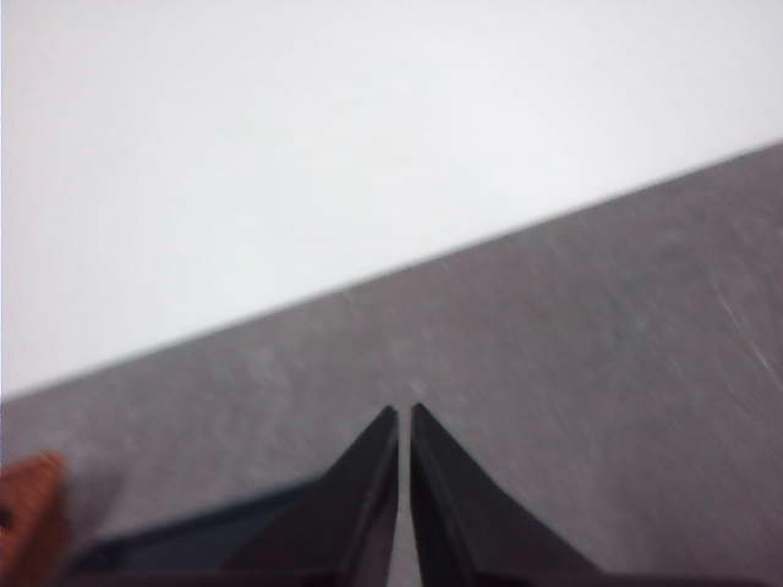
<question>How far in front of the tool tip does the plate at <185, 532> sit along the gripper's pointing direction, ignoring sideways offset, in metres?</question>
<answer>0.243 m</answer>
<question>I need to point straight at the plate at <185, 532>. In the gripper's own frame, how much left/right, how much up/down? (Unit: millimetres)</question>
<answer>left 174 mm, down 271 mm</answer>
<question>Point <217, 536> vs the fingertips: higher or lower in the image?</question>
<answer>lower</answer>
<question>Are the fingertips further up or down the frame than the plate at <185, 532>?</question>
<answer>up</answer>
